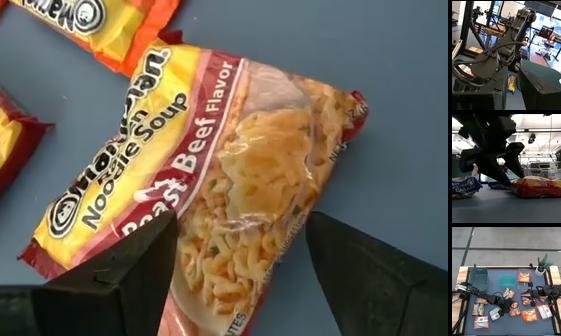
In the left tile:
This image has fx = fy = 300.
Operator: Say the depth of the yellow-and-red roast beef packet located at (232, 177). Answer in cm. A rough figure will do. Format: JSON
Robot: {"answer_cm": 11}
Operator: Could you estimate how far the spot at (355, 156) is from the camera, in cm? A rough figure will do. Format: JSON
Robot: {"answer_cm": 13}
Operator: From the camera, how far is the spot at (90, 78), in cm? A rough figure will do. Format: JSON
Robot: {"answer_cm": 19}
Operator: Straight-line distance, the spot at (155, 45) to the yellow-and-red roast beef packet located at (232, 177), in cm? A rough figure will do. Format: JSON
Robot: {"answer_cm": 8}
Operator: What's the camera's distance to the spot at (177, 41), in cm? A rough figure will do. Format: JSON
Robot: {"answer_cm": 15}
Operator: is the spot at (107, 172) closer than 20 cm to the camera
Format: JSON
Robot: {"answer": true}
